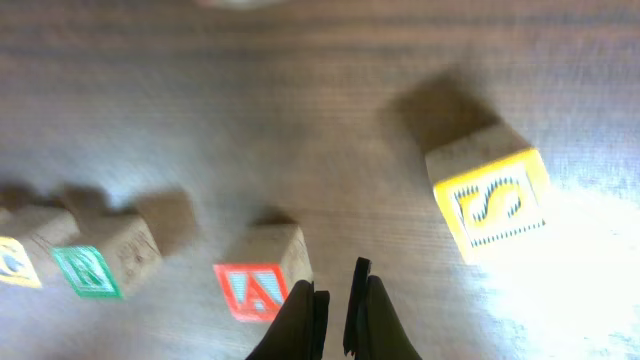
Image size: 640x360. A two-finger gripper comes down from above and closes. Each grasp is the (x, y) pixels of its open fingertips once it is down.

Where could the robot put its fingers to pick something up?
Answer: [[85, 192], [156, 295]]

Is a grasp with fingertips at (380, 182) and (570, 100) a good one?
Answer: Yes

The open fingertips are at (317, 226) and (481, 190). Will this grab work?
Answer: No

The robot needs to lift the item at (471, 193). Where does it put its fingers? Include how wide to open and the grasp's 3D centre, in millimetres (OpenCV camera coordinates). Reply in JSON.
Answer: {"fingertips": [[411, 205], [561, 149]], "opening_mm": 53, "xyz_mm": [60, 0, 118]}

